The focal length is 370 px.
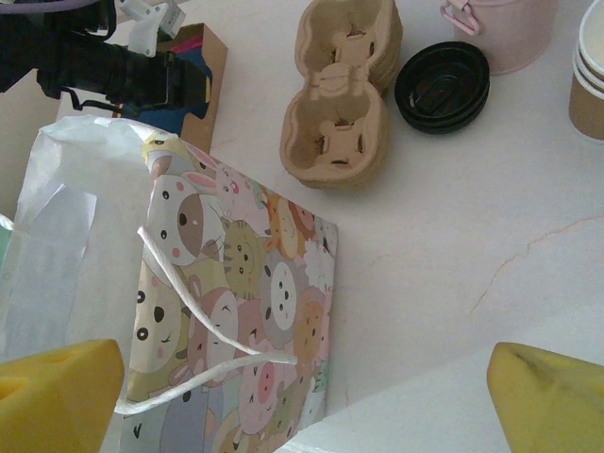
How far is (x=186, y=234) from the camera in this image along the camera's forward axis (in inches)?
7.81

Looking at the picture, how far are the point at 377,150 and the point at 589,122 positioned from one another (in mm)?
176

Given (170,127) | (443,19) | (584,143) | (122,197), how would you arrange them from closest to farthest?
(122,197) → (584,143) → (443,19) → (170,127)

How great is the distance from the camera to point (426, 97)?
0.389 meters

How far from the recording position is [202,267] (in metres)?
0.206

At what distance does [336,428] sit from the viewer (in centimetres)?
37.4

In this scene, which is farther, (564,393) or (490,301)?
(490,301)

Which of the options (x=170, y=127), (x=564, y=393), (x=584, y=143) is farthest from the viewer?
(x=170, y=127)

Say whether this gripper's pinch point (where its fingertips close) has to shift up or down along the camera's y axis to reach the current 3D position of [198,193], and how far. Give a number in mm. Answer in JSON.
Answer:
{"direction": "up", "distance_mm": 52}

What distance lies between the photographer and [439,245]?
1.223ft

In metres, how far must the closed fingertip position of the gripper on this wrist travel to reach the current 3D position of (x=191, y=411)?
0.127

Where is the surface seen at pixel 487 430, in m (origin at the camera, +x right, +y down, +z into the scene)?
(0.163, 0.178, 0.319)

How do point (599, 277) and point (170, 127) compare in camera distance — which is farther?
point (170, 127)

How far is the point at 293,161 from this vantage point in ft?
1.259

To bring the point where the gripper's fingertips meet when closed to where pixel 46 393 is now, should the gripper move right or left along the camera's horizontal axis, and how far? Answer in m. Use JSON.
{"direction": "left", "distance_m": 0.049}

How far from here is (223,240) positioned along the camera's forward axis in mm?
226

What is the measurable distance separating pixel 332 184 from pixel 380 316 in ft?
0.474

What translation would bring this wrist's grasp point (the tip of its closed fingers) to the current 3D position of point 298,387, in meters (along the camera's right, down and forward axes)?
(-0.003, 0.099, 0.211)

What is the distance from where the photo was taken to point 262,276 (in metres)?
0.259

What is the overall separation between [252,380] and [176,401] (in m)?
0.065

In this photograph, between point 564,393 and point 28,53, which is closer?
point 564,393

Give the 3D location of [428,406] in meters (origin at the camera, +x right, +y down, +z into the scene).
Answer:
(0.120, 0.168, 0.343)

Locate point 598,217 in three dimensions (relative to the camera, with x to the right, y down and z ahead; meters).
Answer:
(0.261, -0.008, 0.320)

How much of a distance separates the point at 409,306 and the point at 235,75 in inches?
16.31

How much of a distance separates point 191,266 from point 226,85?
0.436 metres

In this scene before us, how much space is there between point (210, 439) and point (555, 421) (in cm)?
18.1

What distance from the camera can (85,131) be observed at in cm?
24.8
